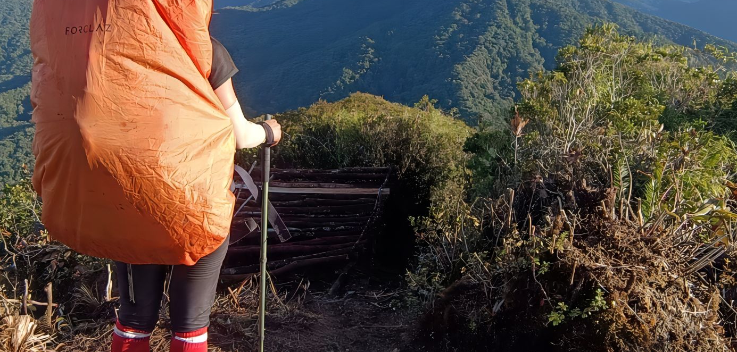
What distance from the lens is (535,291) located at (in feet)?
10.1

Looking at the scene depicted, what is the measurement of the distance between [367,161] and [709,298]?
369 centimetres

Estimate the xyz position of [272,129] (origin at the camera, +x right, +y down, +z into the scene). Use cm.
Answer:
(-37, -18, 230)

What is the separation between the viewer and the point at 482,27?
2040 inches

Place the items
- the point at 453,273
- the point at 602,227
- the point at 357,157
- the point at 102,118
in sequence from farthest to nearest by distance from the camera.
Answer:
the point at 357,157 → the point at 453,273 → the point at 602,227 → the point at 102,118

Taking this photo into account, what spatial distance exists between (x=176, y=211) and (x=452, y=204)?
274cm

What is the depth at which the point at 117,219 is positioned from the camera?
1.78m

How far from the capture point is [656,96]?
5608 mm

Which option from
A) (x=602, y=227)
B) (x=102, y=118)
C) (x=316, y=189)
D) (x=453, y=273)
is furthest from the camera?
(x=316, y=189)

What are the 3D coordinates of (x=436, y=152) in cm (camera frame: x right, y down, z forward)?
(68, -24, 599)

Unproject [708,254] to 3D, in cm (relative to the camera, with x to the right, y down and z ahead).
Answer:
(164, 37, 293)

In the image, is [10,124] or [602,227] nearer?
[602,227]

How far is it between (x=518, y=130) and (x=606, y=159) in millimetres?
580

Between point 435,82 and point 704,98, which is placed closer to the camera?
point 704,98

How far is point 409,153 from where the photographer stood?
6.03 metres

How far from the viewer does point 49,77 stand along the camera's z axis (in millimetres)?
1688

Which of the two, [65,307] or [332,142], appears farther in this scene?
[332,142]

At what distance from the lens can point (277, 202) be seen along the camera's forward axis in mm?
4899

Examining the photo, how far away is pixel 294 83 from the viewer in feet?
169

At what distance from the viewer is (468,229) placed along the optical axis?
3696 millimetres

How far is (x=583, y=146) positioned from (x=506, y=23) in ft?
165

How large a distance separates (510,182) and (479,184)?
0.60m

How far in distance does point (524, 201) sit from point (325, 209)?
182 cm
